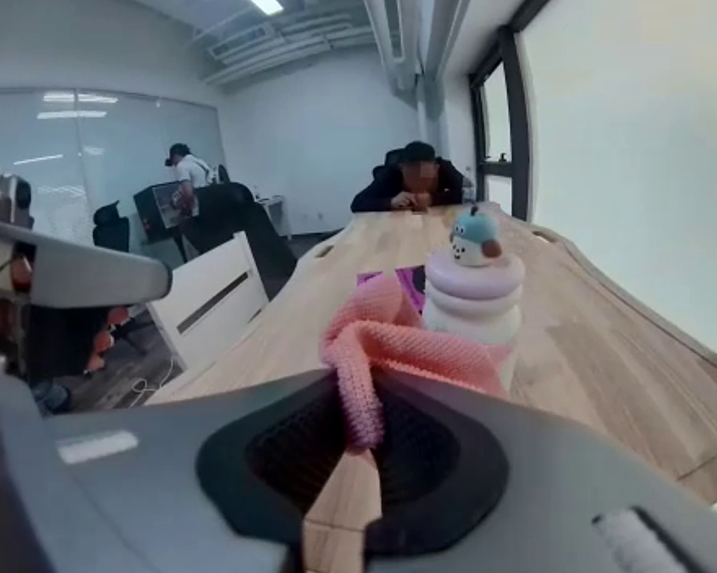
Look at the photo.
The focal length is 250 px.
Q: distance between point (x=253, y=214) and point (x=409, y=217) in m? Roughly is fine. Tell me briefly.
Around 0.8 meters.
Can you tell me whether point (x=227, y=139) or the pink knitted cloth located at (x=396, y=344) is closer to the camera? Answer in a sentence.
The pink knitted cloth located at (x=396, y=344) is closer to the camera.
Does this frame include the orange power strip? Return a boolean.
false
